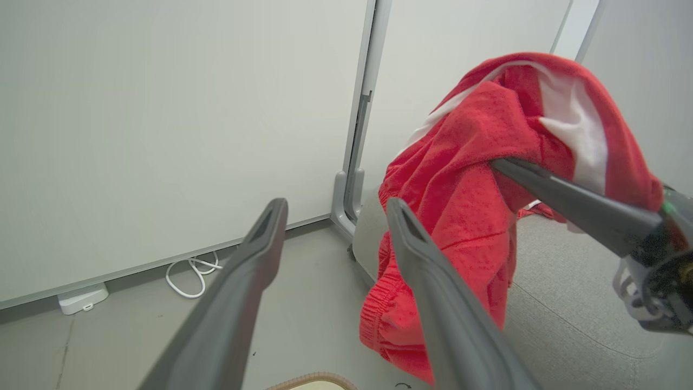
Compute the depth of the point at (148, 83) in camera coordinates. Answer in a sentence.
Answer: In this image, the depth of the point at (148, 83) is roughly 49 centimetres.
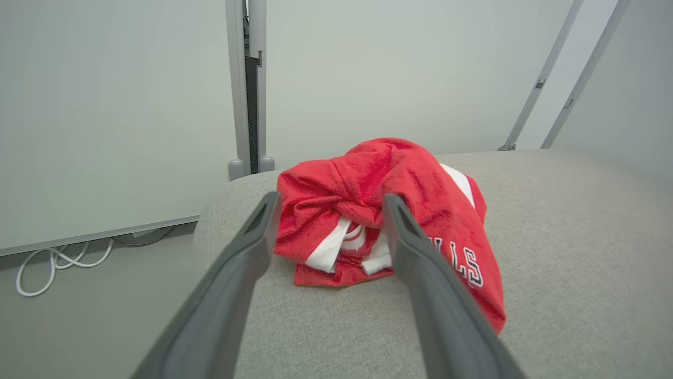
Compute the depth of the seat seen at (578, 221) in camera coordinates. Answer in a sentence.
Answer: In this image, the depth of the seat seen at (578, 221) is roughly 37 centimetres.
